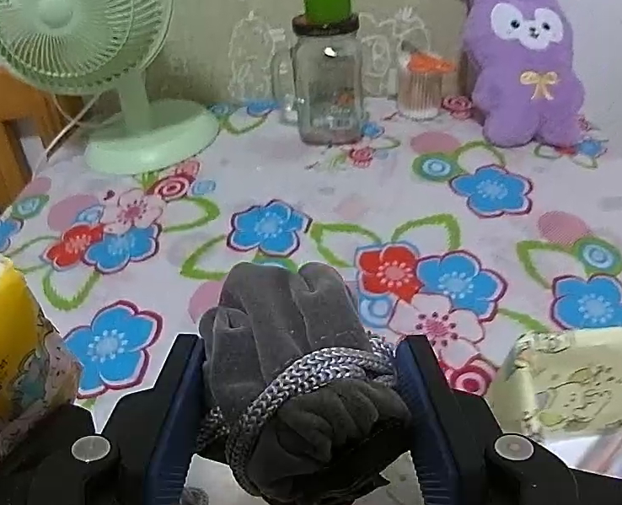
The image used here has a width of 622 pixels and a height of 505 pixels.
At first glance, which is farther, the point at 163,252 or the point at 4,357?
the point at 163,252

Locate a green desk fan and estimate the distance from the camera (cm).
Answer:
(78,11), 40.0 cm

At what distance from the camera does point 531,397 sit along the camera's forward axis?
194 mm

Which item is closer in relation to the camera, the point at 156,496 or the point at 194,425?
the point at 156,496

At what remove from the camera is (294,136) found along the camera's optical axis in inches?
23.43

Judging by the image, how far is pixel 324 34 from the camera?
0.490 meters

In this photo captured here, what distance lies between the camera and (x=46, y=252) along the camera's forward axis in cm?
45.7

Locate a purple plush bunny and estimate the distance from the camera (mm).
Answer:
(529,70), 508 mm

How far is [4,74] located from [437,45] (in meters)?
0.616

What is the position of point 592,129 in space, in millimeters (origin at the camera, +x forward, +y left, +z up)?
(569, -353, 148)

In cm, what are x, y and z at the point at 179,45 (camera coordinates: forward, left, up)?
(64.6, 17.7, 27.7)

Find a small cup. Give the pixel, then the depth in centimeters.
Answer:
(420,87), 58.2 centimeters

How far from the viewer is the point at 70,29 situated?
1.347 ft

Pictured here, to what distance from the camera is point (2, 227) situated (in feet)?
1.637

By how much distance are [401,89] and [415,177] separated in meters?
0.153

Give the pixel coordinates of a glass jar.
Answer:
(327, 78)

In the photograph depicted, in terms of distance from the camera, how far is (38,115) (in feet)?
2.201

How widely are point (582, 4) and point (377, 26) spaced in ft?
0.935

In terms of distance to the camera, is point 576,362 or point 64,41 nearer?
point 576,362

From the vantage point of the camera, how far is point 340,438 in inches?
3.61

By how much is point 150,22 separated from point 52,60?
0.104 metres
